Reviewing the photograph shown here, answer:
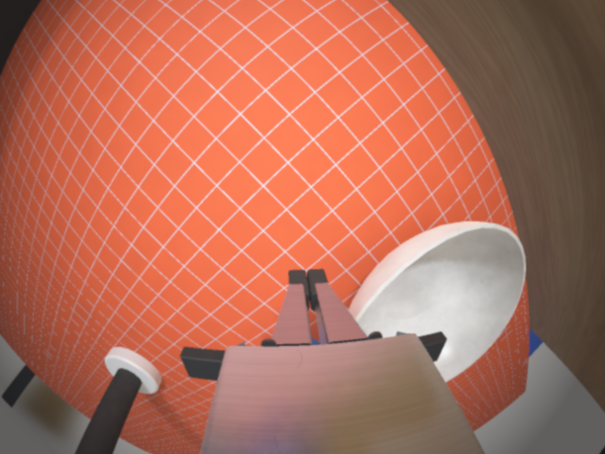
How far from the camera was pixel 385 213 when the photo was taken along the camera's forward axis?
0.201 m

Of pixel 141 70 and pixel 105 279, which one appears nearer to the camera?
pixel 141 70

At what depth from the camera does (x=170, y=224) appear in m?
0.188

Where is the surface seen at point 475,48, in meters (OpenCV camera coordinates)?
(0.302, -0.298, 0.255)

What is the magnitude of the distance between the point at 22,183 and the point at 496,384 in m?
1.022

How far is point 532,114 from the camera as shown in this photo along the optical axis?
9.70 inches

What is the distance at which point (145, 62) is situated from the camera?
0.452ft

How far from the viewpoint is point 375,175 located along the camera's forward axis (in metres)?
0.189

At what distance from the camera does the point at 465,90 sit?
0.364 meters

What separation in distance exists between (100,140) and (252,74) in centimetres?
15.1

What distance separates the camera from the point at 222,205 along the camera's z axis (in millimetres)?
187

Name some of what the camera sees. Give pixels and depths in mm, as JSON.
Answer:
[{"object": "bowl", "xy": [447, 290], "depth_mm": 233}]

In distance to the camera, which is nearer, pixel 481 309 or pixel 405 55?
pixel 405 55

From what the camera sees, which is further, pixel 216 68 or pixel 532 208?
pixel 532 208

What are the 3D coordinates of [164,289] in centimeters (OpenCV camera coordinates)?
(-13.8, 6.4, 21.0)

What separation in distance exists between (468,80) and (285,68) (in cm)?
42.2

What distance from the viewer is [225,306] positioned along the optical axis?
22.0cm

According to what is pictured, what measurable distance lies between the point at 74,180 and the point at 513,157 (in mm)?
730
